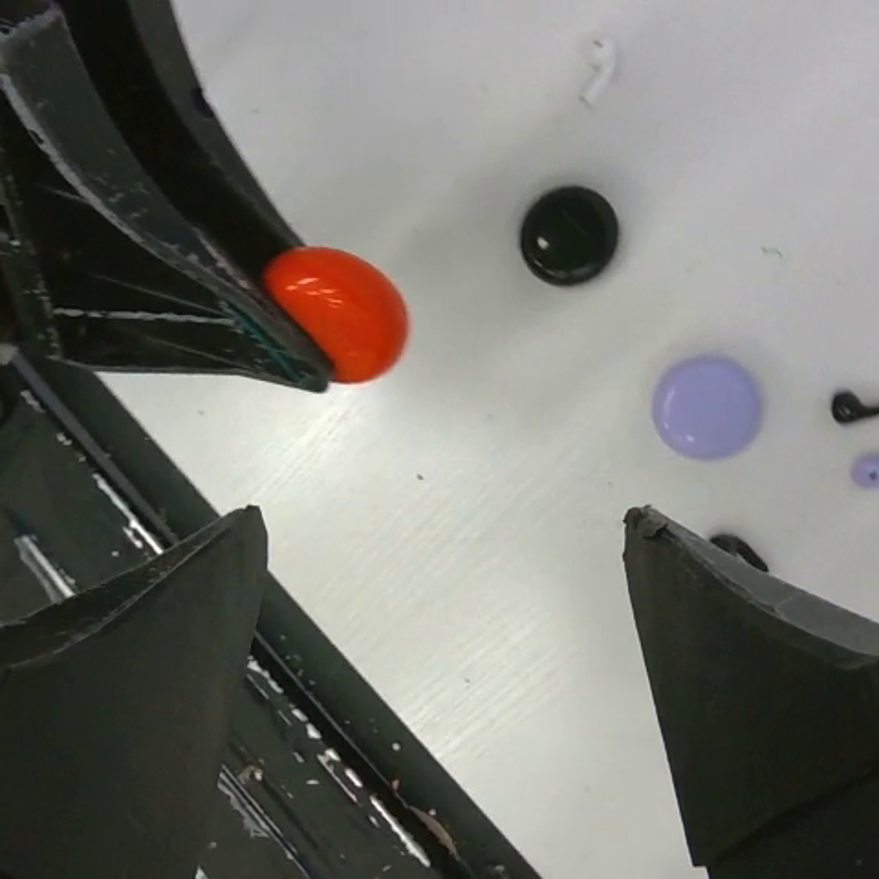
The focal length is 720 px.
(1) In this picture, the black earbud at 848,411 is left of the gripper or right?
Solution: right
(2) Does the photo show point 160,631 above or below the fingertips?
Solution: below
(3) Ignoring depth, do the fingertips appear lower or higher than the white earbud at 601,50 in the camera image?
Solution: lower
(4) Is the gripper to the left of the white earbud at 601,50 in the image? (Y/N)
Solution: Y
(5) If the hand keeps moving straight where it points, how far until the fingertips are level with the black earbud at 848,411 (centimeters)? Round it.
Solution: 14 cm
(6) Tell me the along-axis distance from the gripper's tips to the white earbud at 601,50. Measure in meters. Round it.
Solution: 0.29 m
